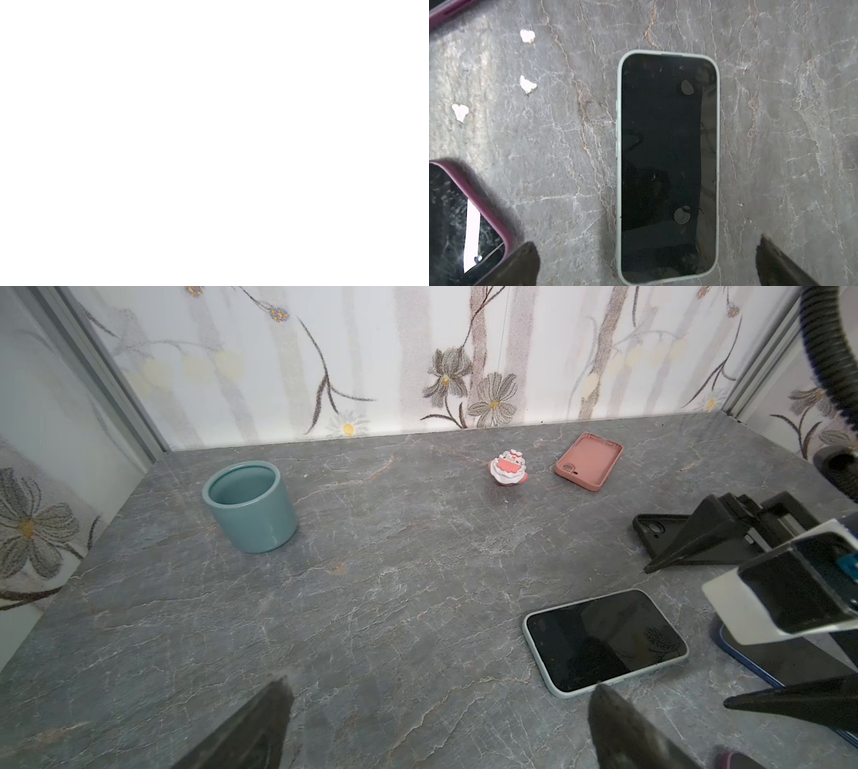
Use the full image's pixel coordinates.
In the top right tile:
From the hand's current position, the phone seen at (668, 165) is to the right.
